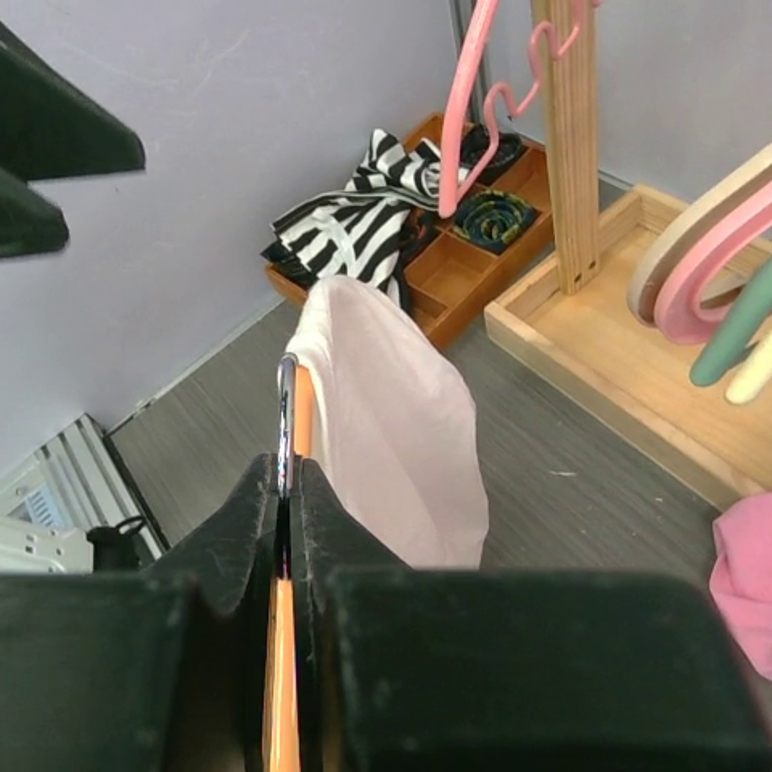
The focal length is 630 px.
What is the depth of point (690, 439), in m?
0.546
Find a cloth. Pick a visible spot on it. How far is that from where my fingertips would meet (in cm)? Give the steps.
Where the fingertips would meet: at (284, 468), depth ≈ 14.9 cm
Cloth: at (764, 571), depth ≈ 48.9 cm
Ahead = object depth - fingertip depth = 48.9 - 14.9 = 34.0 cm
Right of the fingertips ≈ 37.1 cm
Down from the fingertips ≈ 12.2 cm
Straight-line distance = sqrt(ahead^2 + right^2 + down^2) = sqrt(34.0^2 + 37.1^2 + 12.2^2) = 51.8 cm
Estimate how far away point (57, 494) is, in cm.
83.1
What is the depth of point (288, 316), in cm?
86.1
